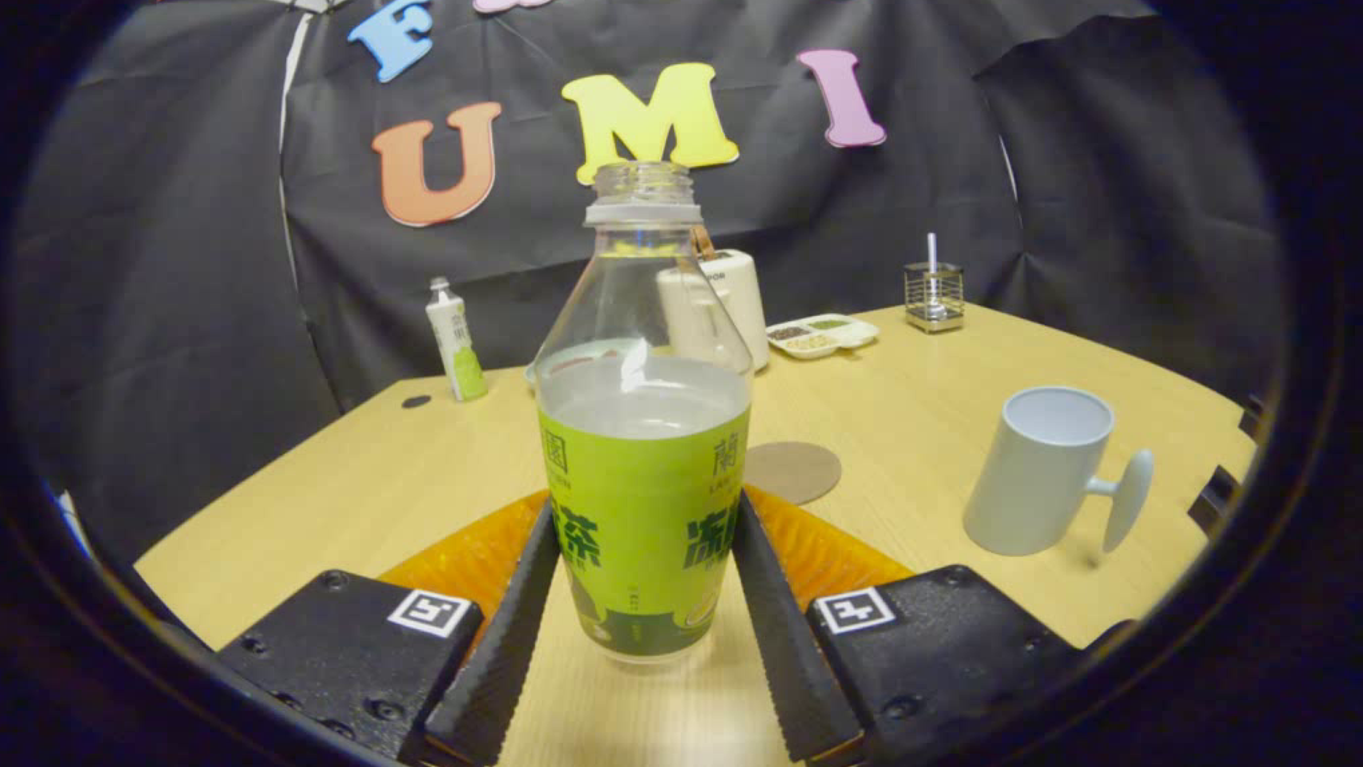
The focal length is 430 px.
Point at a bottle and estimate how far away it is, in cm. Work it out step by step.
Position in the image: (641, 366)
Edge pixels: (539, 410), (748, 410)
Size in the image = 748 - 539 = 209 px
True size ~ 5.4 cm
Distance from the camera = focal length * true size / size in the image = 430 * 5.4 / 209 = 11.1 cm
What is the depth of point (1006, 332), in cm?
49.3
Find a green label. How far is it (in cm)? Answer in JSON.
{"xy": [641, 490], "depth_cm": 10.1}
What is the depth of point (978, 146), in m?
0.735
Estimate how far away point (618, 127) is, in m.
0.788
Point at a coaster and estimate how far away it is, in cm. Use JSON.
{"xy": [789, 470], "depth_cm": 30.4}
